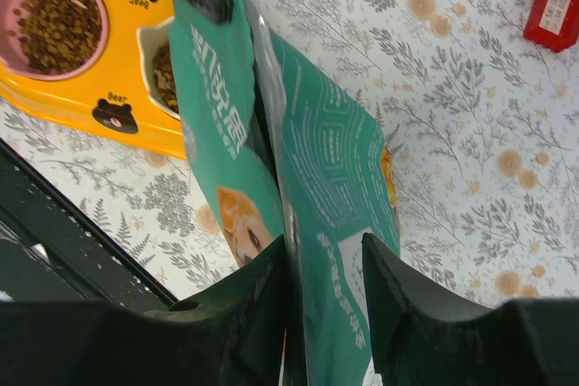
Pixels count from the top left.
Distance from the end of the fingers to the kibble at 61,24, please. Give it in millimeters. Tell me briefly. About 445 mm straight-line.
